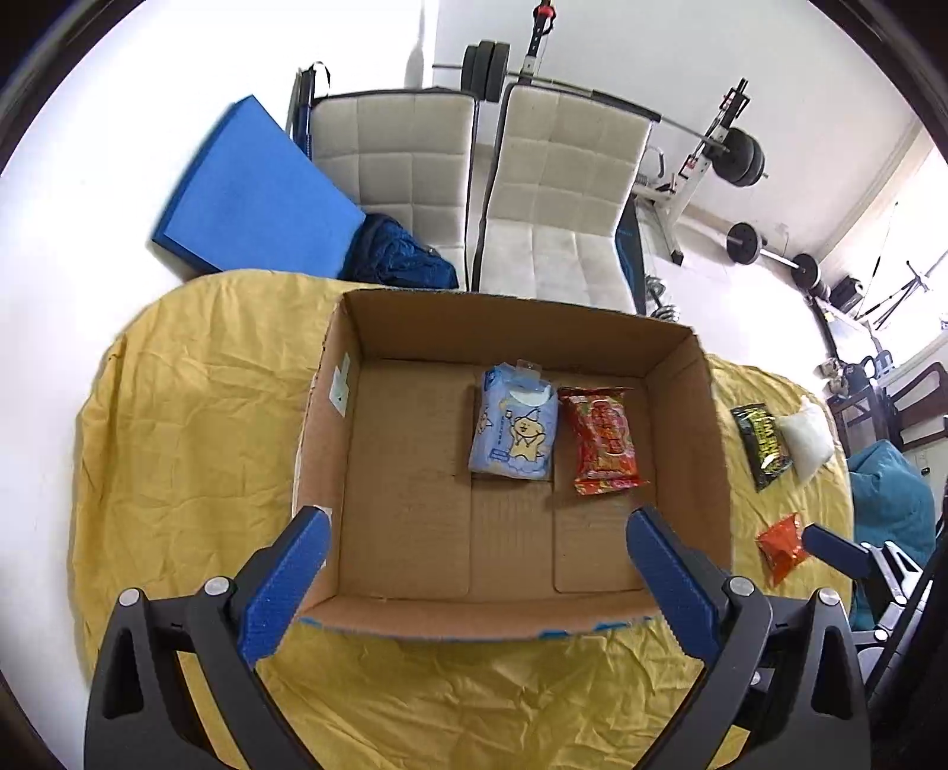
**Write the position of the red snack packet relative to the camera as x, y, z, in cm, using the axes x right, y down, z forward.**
(12.1, 3.7, 31.9)

